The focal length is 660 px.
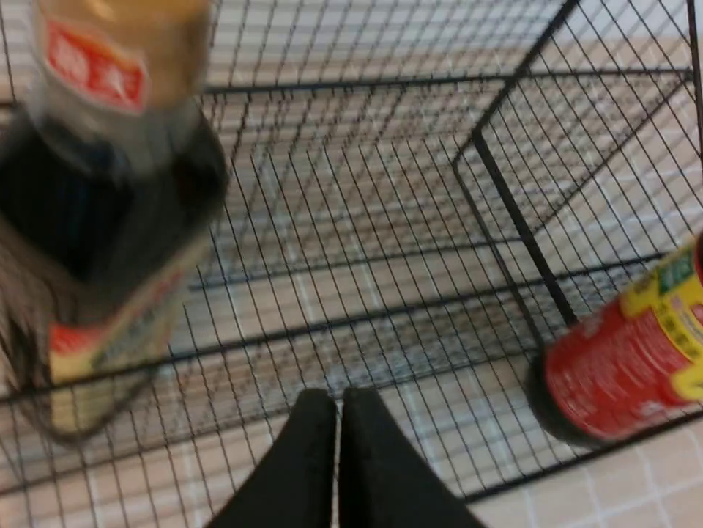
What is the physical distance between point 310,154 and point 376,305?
12.3cm

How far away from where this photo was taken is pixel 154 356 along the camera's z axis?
10.29 inches

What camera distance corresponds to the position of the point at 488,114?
0.47 meters

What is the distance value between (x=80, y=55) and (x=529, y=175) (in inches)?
17.63

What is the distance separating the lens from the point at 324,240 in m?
0.44

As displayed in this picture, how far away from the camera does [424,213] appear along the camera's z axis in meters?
0.48

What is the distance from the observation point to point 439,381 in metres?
0.42

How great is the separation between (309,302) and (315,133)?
137mm

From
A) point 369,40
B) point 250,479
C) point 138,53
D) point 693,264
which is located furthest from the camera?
point 369,40

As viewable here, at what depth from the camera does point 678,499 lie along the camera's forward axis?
430 mm

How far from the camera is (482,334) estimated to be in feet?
1.46

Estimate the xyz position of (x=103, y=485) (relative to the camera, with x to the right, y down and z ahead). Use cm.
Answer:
(-12.6, 11.3, 33.3)

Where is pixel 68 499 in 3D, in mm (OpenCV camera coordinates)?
(-140, 117, 323)

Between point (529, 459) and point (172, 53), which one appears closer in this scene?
point (172, 53)

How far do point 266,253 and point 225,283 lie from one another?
0.117 ft

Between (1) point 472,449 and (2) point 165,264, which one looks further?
(1) point 472,449

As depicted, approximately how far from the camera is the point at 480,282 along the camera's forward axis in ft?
1.53

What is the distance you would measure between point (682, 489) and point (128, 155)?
420mm

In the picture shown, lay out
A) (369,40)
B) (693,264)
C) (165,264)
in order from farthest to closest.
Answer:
(369,40) > (693,264) > (165,264)

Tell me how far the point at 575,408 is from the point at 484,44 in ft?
1.17

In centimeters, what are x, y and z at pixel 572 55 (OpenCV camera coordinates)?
(20.7, -19.6, 63.4)

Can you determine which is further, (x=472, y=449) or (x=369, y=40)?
(x=369, y=40)

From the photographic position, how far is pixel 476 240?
0.48m
